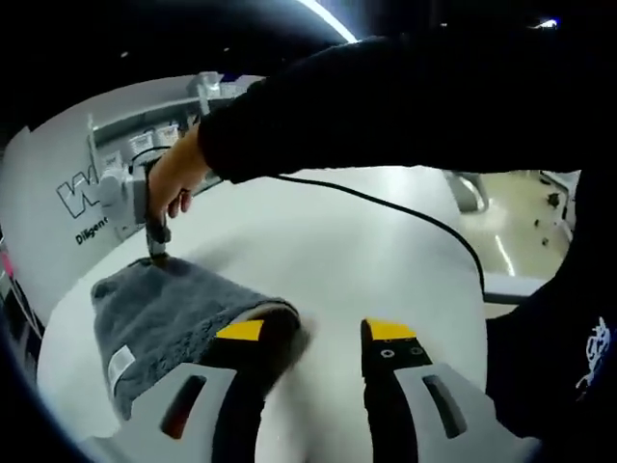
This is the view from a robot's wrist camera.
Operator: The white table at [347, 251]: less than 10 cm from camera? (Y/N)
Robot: N.
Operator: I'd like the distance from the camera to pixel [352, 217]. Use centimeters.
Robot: About 29.4 cm.
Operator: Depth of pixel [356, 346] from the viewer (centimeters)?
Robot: Pixel [356, 346] sits about 12.1 cm away.
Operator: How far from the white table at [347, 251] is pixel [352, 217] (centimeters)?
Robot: approx 8.4 cm
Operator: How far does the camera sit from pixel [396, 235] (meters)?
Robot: It's about 0.226 m away.
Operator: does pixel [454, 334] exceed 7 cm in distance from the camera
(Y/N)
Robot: Y.
